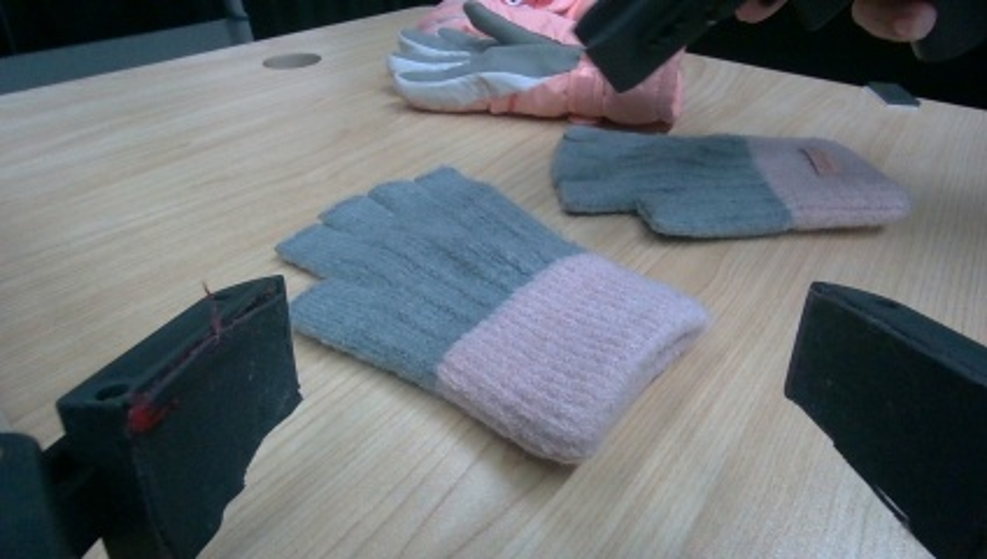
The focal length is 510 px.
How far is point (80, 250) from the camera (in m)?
0.219
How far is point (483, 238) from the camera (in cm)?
20.7
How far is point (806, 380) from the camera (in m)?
0.086
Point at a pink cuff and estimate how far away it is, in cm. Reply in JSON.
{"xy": [571, 352], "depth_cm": 14.6}
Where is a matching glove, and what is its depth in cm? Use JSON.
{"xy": [720, 180], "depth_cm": 24.9}
